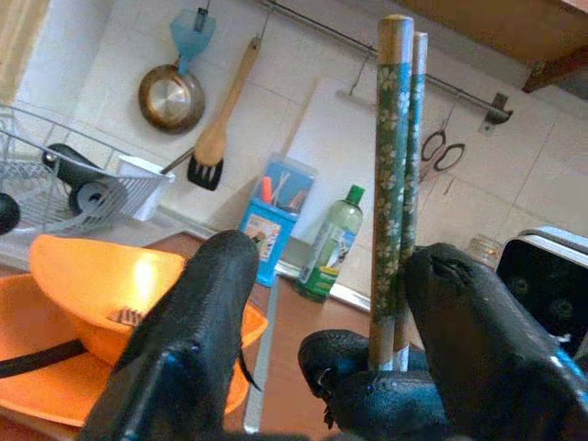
<question>what depth is the chopsticks @ (396, 184) at
(in centimetres) A rough figure will do. Digits only.</question>
<answer>10</answer>
<question>Can you estimate how far point (258, 189) is from the chopsticks @ (396, 184) (centimetres)? A rough figure will do. Digits only.</question>
<answer>65</answer>
<question>How far is point (122, 186) from where the picture was taken (centimetres)? A rough figure will do. Digits only.</question>
<answer>59</answer>
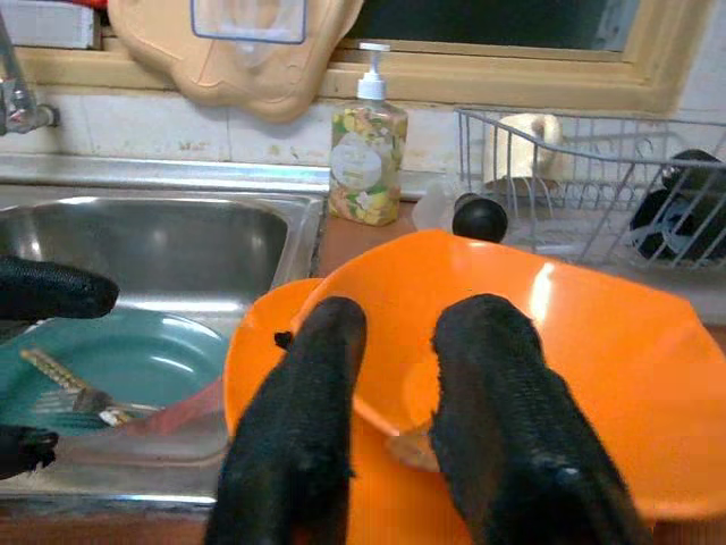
<question>what depth is the teal plate @ (126, 363) at
(in centimetres) A rough figure will do. Digits only.</question>
<answer>44</answer>
<question>Can you estimate how far point (184, 126) is from the teal plate @ (126, 363) (centimetres)? A rough figure will do. Digits only.</question>
<answer>33</answer>
<question>How far is the fork @ (86, 400) from where the picture was taken (centimetres)? A rough figure will do. Digits only.</question>
<answer>39</answer>
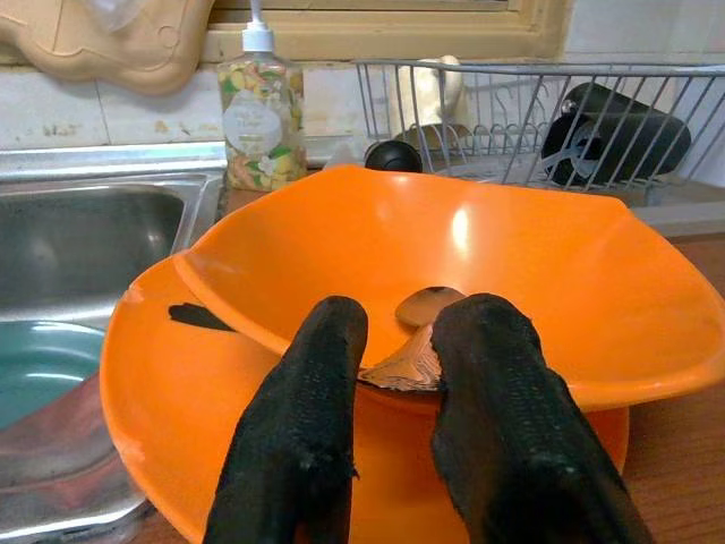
<question>what depth is point (250, 33) at
(in centimetres) A rough figure will do. Digits only.</question>
<answer>43</answer>
<question>Can you estimate how far point (501, 178) is from point (402, 382) (centimetres)? A rough figure will do. Digits only.</question>
<answer>34</answer>
<question>How far is the metal spoon @ (425, 304) from where the picture was taken (centimetres)? A rough figure will do. Digits only.</question>
<answer>23</answer>
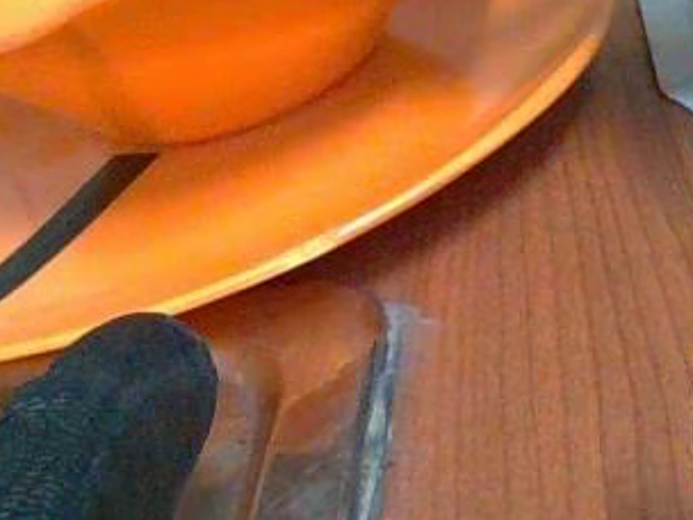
<question>what depth is point (623, 14) at
(in centimetres) A rough figure will do. Digits only.</question>
<answer>26</answer>
<question>Can you estimate how far point (682, 263) is from the plate @ (313, 179) (centimetres)? A rough figure will do. Digits only.</question>
<answer>9</answer>
<question>How far is point (174, 53) from where the picture was taken (centimetres)? A rough figure will do. Digits only.</question>
<answer>20</answer>
